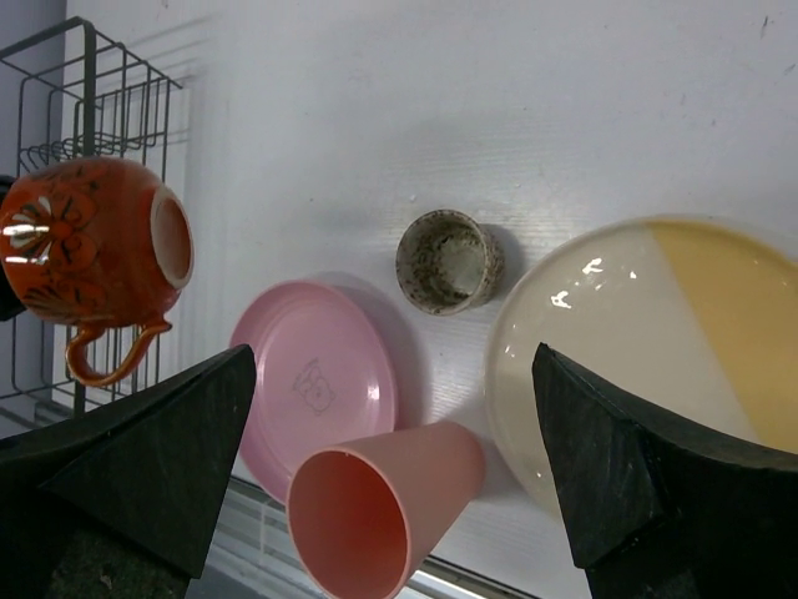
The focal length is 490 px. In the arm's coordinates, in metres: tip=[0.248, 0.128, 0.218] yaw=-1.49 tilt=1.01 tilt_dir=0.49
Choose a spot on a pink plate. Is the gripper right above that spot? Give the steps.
Pink plate: pixel (326, 389)
Spot straight below the gripper: (573, 329)
Offset right in the picture ≈ -0.214 m
Offset up in the picture ≈ -0.058 m
Picture right, in the arm's axes = (cos(yaw), sin(yaw)) = (cos(-1.49), sin(-1.49)) = (0.081, -0.997)
Picture up, in the arm's axes = (-sin(yaw), cos(yaw)) = (0.997, 0.081)
Move = offset right × picture right + offset up × picture up = -0.214 × (0.081, -0.997) + (-0.058) × (0.997, 0.081) = (-0.075, 0.209) m
Target = tip + move = (0.248, 0.128) + (-0.075, 0.209) = (0.173, 0.337) m
Length of the move = √((-0.075)² + 0.209²) = 0.222 m
Lined up (within 0.02 m)? 0.222 ≥ 0.02, so no
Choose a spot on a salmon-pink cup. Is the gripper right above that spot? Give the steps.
Salmon-pink cup: pixel (375, 502)
Spot straight below the gripper: (573, 329)
Offset right in the picture ≈ -0.112 m
Offset up in the picture ≈ -0.114 m
Picture right, in the arm's axes = (cos(yaw), sin(yaw)) = (cos(-1.49), sin(-1.49)) = (0.081, -0.997)
Picture up, in the arm's axes = (-sin(yaw), cos(yaw)) = (0.997, 0.081)
Move = offset right × picture right + offset up × picture up = -0.112 × (0.081, -0.997) + (-0.114) × (0.997, 0.081) = (-0.123, 0.102) m
Target = tip + move = (0.248, 0.128) + (-0.123, 0.102) = (0.125, 0.230) m
Length of the move = √((-0.123)² + 0.102²) = 0.160 m
Lined up (within 0.02 m)? 0.160 ≥ 0.02, so no
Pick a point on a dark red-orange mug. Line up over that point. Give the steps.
Dark red-orange mug: pixel (97, 250)
Spot straight below the gripper: (573, 329)
Offset right in the picture ≈ -0.137 m
Offset up in the picture ≈ 0.040 m
Picture right, in the arm's axes = (cos(yaw), sin(yaw)) = (cos(-1.49), sin(-1.49)) = (0.081, -0.997)
Picture up, in the arm's axes = (-sin(yaw), cos(yaw)) = (0.997, 0.081)
Move = offset right × picture right + offset up × picture up = -0.137 × (0.081, -0.997) + 0.040 × (0.997, 0.081) = (0.029, 0.140) m
Target = tip + move = (0.248, 0.128) + (0.029, 0.140) = (0.277, 0.268) m
Length of the move = √(0.029² + 0.140²) = 0.143 m
Lined up before the move (within 0.02 m)? 0.143 ≥ 0.02, so no
